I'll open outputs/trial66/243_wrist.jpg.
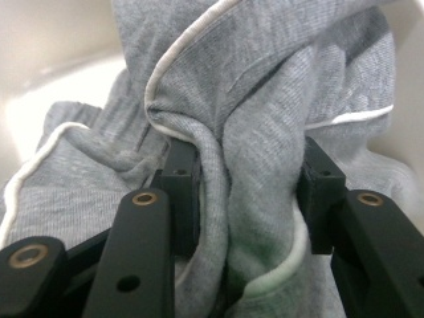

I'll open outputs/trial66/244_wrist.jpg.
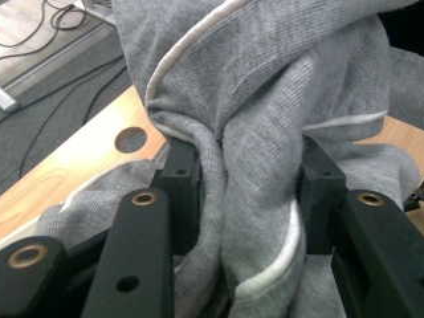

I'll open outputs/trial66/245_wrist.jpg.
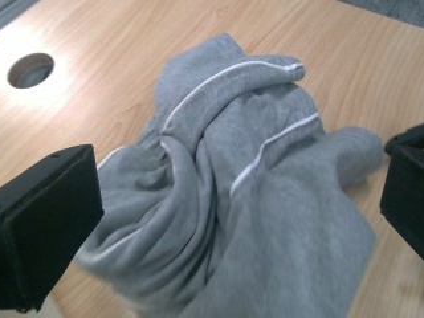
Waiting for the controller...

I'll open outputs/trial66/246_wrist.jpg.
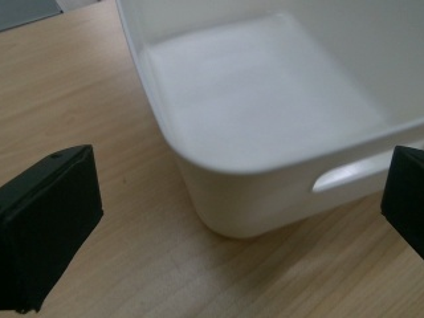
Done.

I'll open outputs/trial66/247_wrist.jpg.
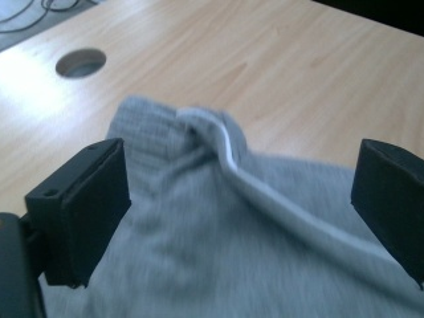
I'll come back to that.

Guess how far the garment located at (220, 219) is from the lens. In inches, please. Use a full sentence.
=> The range from the camera to the garment located at (220, 219) is 7.3 inches.
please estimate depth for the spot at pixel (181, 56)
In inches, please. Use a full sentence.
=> The spot at pixel (181, 56) sits 11.5 inches from the camera.
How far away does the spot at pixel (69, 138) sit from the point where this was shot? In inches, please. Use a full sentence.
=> In camera coordinates, the spot at pixel (69, 138) has a depth of 9.2 inches.
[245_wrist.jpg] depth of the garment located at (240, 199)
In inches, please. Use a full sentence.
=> The photo places the garment located at (240, 199) at a depth of 5.8 inches.
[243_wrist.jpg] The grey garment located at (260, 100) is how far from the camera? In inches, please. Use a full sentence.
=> In camera coordinates, the grey garment located at (260, 100) has a depth of 3.3 inches.
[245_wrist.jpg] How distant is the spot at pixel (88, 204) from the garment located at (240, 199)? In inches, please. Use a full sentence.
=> The direct distance between the garment located at (240, 199) and the spot at pixel (88, 204) works out to 3.1 inches.
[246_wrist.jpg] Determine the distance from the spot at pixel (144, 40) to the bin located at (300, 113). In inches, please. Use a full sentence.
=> The 3D distance between the spot at pixel (144, 40) and the bin located at (300, 113) comes to 7.7 inches.
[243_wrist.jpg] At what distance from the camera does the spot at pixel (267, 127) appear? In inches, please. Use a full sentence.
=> From the lens, the spot at pixel (267, 127) is about 3.1 inches away.
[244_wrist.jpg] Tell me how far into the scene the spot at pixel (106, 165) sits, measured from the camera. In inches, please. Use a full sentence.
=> The depth of the spot at pixel (106, 165) is 16.4 inches.
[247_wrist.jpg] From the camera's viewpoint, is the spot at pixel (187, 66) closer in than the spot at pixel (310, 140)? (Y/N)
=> N
